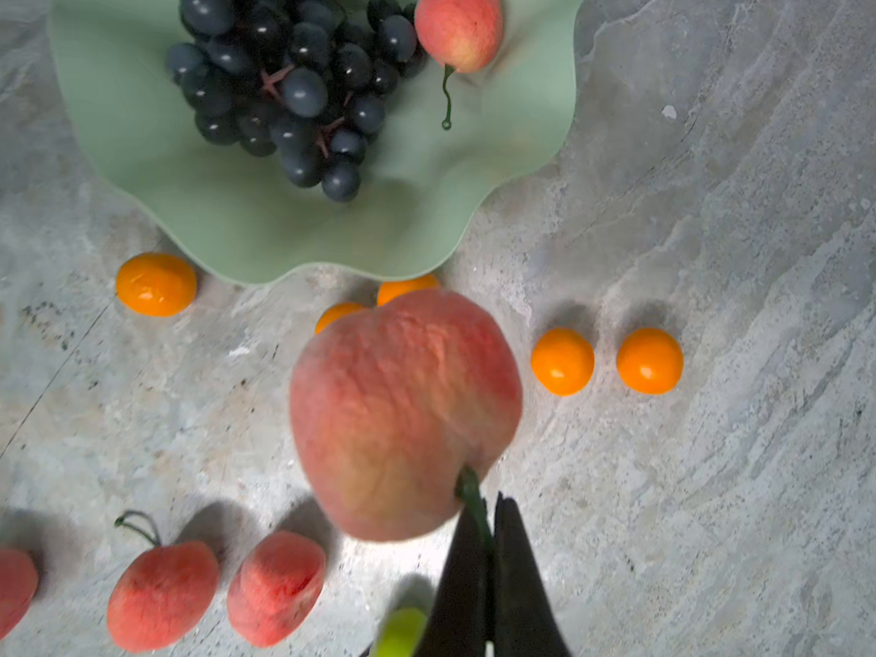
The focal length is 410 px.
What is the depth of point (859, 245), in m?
0.236
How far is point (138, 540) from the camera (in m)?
0.221
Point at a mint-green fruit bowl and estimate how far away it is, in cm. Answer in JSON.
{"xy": [252, 226], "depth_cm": 18.6}
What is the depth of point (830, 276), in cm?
23.5
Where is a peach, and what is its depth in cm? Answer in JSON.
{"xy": [277, 586], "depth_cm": 18.8}
